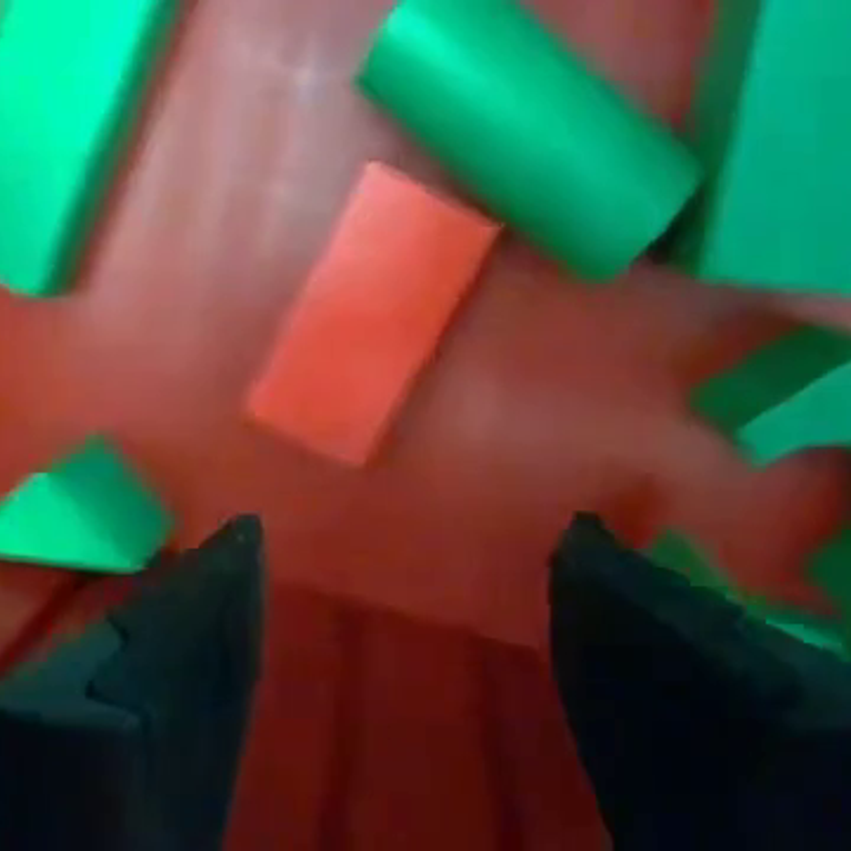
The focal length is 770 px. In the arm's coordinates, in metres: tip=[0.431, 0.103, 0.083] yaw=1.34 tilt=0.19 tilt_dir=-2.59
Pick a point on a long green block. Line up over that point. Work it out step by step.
Long green block: at (53, 93)
Going straight down, the gripper lands at: (435, 427)
Offset right in the image ~ -0.080 m
Offset up in the image ~ 0.074 m
Image right, in the arm's axes = (cos(yaw), sin(yaw)) = (cos(1.34), sin(1.34)) = (0.229, 0.973)
Image up, in the arm's axes = (-sin(yaw), cos(yaw)) = (-0.973, 0.229)
Move = offset right * image right + offset up * image up = -0.080 * (0.229, 0.973) + 0.074 * (-0.973, 0.229) = (-0.090, -0.061) m
Target = tip + move = (0.431, 0.103) + (-0.090, -0.061) = (0.341, 0.042) m
Distance to move = sqrt((-0.090)**2 + (-0.061)**2) = 0.109 m
Lined up before the move (within 0.02 m)? 0.109 >= 0.02, so no
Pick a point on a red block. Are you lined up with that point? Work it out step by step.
Red block: at (400, 263)
Going straight down, the gripper lands at: (435, 427)
Offset right in the image ~ -0.007 m
Offset up in the image ~ 0.039 m
Image right, in the arm's axes = (cos(yaw), sin(yaw)) = (cos(1.34), sin(1.34)) = (0.229, 0.973)
Image up, in the arm's axes = (-sin(yaw), cos(yaw)) = (-0.973, 0.229)
Move = offset right * image right + offset up * image up = -0.007 * (0.229, 0.973) + 0.039 * (-0.973, 0.229) = (-0.040, 0.002) m
Target = tip + move = (0.431, 0.103) + (-0.040, 0.002) = (0.391, 0.105) m
Distance to move = sqrt((-0.040)**2 + 0.002**2) = 0.040 m
Lined up (within 0.02 m)? 0.040 >= 0.02, so no
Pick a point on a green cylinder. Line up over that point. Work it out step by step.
Green cylinder: at (577, 169)
Going straight down, the gripper lands at: (435, 427)
Offset right in the image ~ 0.026 m
Offset up in the image ~ 0.056 m
Image right, in the arm's axes = (cos(yaw), sin(yaw)) = (cos(1.34), sin(1.34)) = (0.229, 0.973)
Image up, in the arm's axes = (-sin(yaw), cos(yaw)) = (-0.973, 0.229)
Move = offset right * image right + offset up * image up = 0.026 * (0.229, 0.973) + 0.056 * (-0.973, 0.229) = (-0.049, 0.038) m
Target = tip + move = (0.431, 0.103) + (-0.049, 0.038) = (0.382, 0.141) m
Distance to move = sqrt((-0.049)**2 + 0.038**2) = 0.062 m
Lined up before the move (within 0.02 m)? 0.062 >= 0.02, so no
